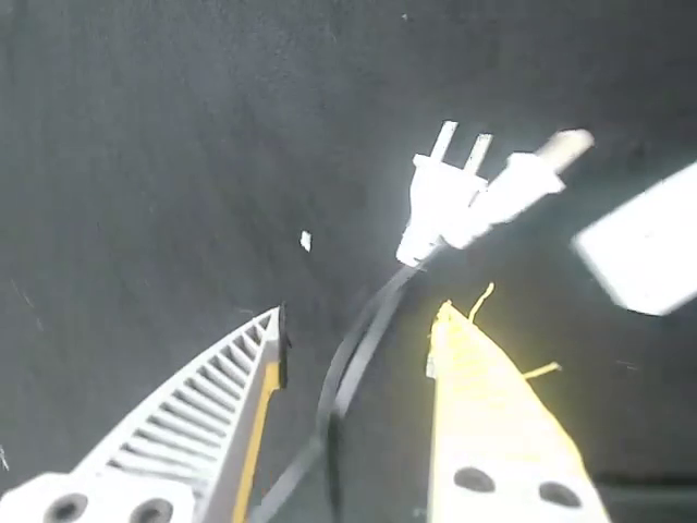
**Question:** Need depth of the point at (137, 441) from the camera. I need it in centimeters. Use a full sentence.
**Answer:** The camera is separated from the point at (137, 441) by 8.2 centimeters.

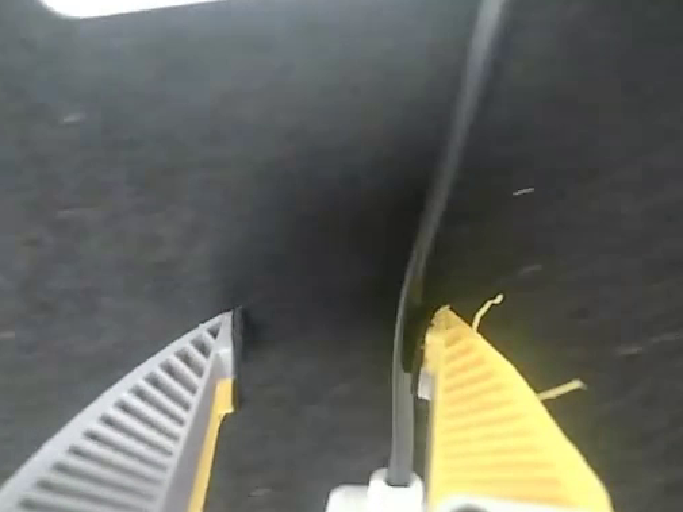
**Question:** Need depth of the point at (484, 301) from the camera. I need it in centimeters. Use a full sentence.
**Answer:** The camera is separated from the point at (484, 301) by 11.8 centimeters.

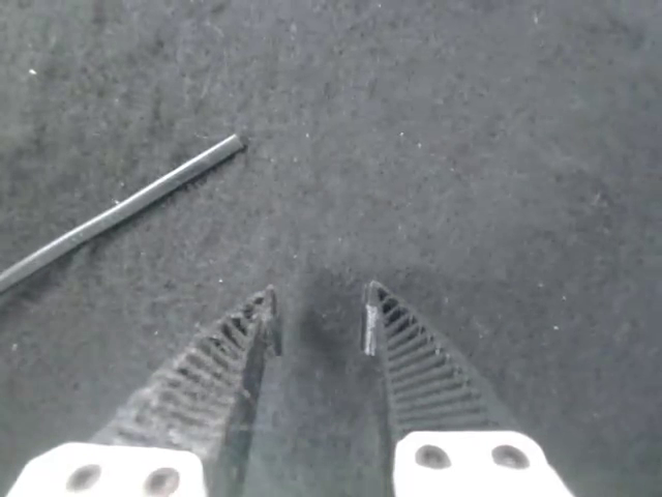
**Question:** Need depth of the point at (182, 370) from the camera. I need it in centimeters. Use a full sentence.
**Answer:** The camera is separated from the point at (182, 370) by 9.5 centimeters.

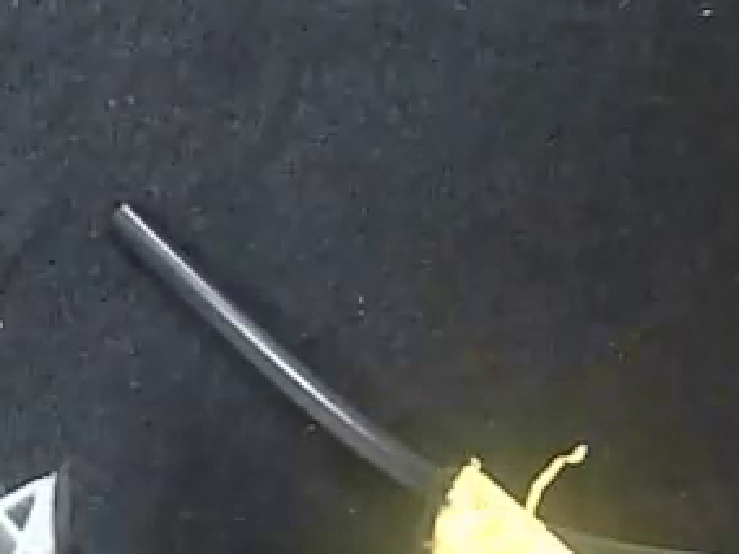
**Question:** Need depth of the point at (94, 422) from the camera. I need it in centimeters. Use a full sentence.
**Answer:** The camera is separated from the point at (94, 422) by 14.5 centimeters.

